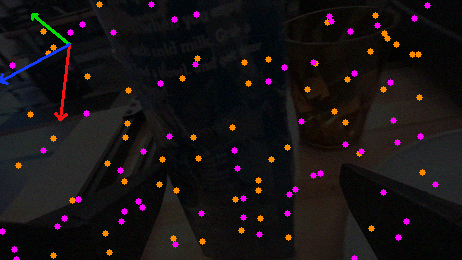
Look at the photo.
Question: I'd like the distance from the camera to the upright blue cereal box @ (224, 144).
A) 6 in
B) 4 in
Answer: B

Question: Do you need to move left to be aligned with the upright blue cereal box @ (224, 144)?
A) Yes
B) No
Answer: A

